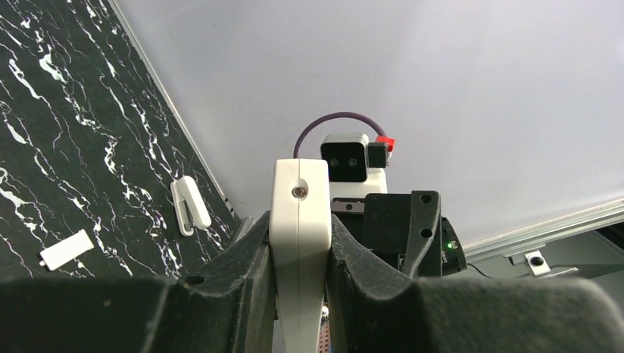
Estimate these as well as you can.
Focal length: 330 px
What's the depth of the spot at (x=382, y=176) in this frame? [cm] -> That's 31 centimetres.
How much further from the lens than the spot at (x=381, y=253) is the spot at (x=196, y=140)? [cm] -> About 54 centimetres.
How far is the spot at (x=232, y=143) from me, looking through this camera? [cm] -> Depth: 80 centimetres.
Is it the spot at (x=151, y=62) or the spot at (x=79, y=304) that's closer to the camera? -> Closer: the spot at (x=79, y=304)
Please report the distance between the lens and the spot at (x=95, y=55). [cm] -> Depth: 54 centimetres.
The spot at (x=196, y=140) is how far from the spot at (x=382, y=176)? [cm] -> That's roughly 61 centimetres.
